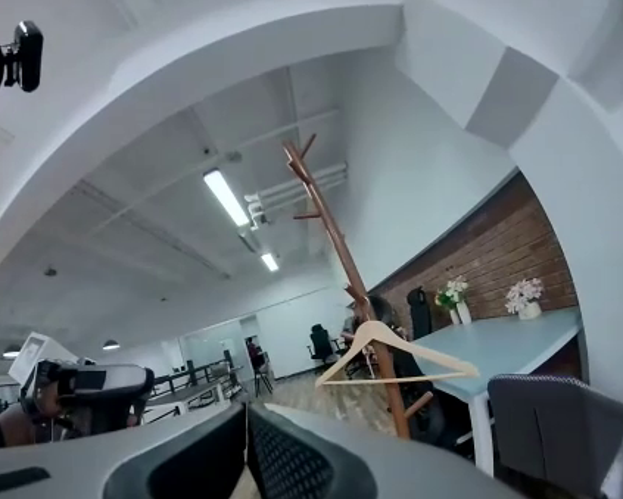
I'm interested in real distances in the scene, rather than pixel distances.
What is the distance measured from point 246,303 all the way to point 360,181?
4.118 meters

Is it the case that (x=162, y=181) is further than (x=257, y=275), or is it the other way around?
(x=257, y=275)

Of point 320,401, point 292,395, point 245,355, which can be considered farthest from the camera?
point 245,355

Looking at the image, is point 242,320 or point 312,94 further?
point 242,320

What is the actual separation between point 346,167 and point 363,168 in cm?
41.1

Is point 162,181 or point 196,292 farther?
point 196,292

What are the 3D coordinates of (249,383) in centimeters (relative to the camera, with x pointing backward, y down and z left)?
(-474.6, 333.5, 142.1)

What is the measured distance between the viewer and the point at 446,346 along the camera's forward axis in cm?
122.4

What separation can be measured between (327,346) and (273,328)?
56.45 inches

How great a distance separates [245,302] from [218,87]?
517.5 centimetres

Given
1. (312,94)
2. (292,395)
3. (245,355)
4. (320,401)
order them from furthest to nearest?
(245,355) > (292,395) > (320,401) > (312,94)

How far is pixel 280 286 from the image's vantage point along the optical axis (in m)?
5.686

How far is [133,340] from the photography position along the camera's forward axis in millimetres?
4326

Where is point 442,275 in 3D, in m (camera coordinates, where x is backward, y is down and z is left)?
(-1.877, 0.189, -1.130)

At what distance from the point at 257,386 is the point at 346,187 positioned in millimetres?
4456

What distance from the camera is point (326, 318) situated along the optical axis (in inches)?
219.27

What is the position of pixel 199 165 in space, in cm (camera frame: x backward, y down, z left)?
(-213.5, -93.4, 112.3)

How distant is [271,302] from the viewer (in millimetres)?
5500

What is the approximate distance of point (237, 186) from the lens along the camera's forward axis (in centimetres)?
295.8

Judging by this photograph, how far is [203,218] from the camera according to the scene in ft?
10.905

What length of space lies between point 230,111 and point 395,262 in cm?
230.6

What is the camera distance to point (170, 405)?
6.232ft

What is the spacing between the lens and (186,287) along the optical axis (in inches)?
204.46
